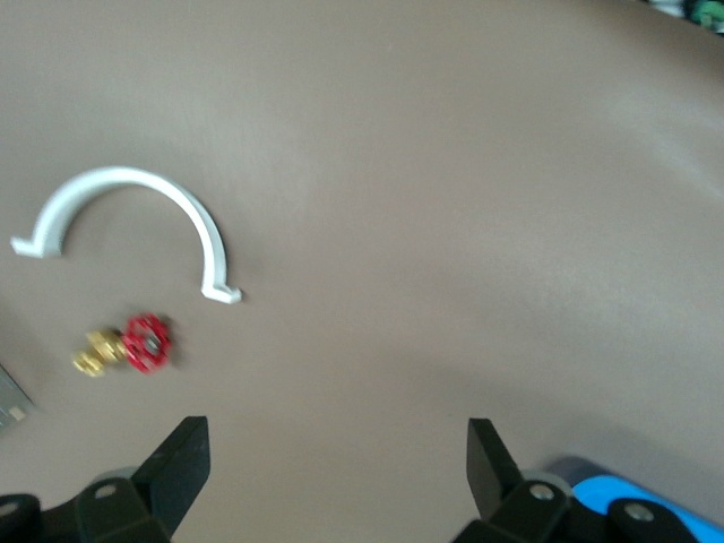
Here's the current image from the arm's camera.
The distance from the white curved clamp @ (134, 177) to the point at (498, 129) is 32.2cm.
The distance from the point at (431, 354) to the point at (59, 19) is 44.2cm.
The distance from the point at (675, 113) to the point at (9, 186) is 59.7cm.
